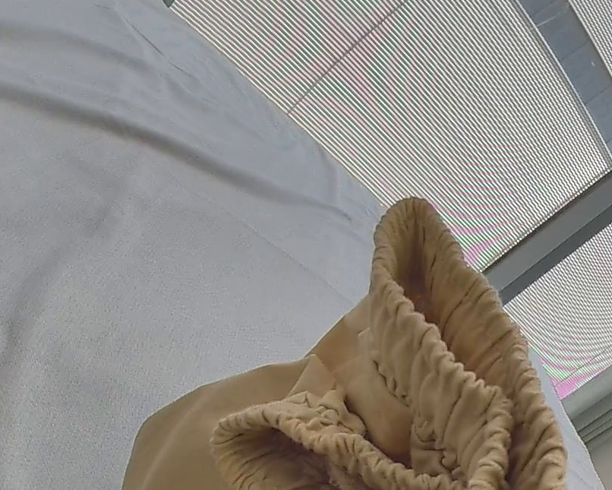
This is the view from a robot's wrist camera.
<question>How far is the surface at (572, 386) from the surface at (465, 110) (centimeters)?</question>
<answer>127.6 centimeters</answer>
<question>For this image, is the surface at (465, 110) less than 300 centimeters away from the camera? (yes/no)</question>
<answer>Yes</answer>
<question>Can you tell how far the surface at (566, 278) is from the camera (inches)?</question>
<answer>49.4 inches</answer>
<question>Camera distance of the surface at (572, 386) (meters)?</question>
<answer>1.406 meters</answer>
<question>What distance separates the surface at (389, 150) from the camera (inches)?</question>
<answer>48.9 inches</answer>
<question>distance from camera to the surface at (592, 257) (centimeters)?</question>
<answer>121.3 centimeters</answer>
